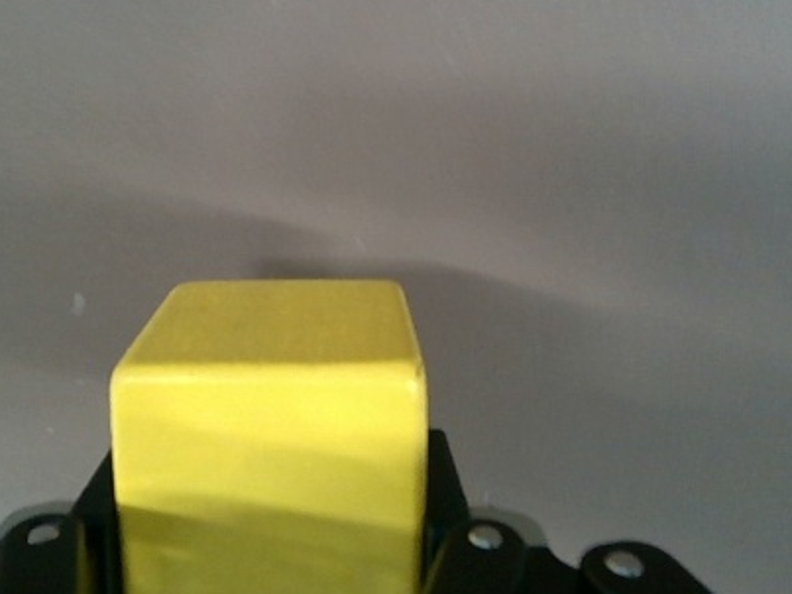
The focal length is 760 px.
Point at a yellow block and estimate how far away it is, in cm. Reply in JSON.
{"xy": [270, 398], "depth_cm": 12.5}
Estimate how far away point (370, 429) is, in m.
0.12
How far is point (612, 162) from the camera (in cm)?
18.2
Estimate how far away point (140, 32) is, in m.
0.18
